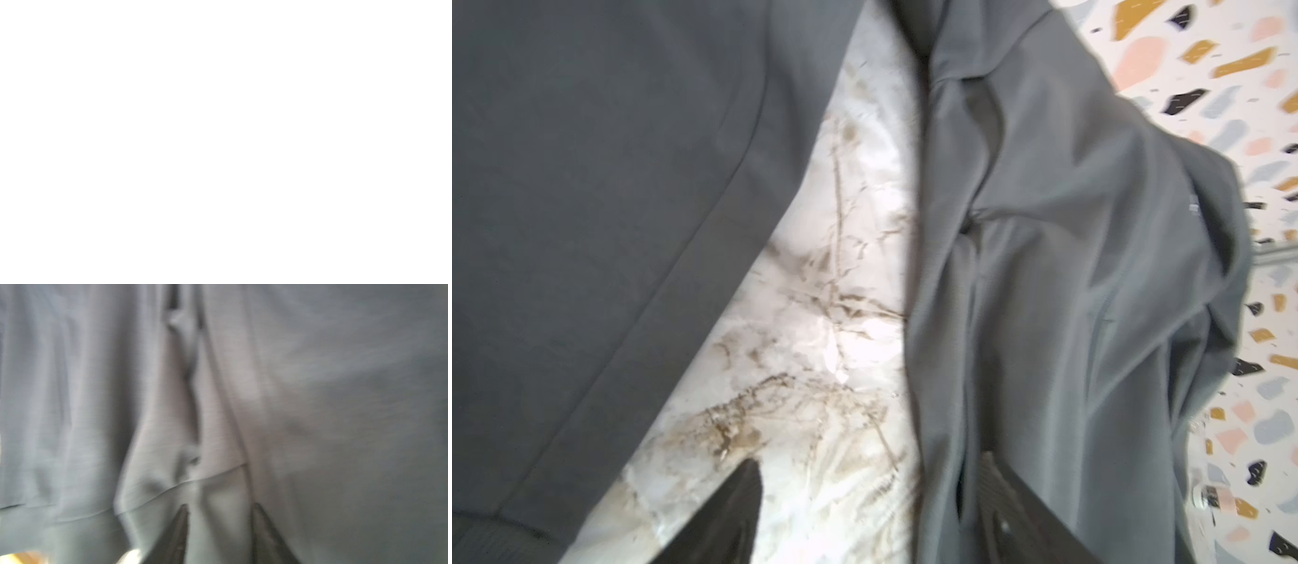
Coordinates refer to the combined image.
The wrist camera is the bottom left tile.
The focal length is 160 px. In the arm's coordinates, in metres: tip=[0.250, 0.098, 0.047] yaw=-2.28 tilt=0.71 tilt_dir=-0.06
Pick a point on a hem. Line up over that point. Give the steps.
Hem: pixel (170, 490)
Spot straight below the gripper: (219, 510)
Gap right in the picture ~ -0.035 m
Gap up in the picture ~ 0.008 m
Picture right, in the arm's axes = (cos(yaw), sin(yaw)) = (cos(-2.28), sin(-2.28)) = (-0.651, -0.759)
Picture up, in the arm's axes = (-sin(yaw), cos(yaw)) = (0.759, -0.651)
Move = gap right * picture right + gap up * picture up = -0.035 * (-0.651, -0.759) + 0.008 * (0.759, -0.651) = (0.029, 0.021) m
Goal = tip + move = (0.250, 0.098) + (0.029, 0.021) = (0.279, 0.119) m
Length of the move = sqrt(0.029**2 + 0.021**2) = 0.036 m
Lined up before the move (within 0.02 m)? 0.036 >= 0.02, so no
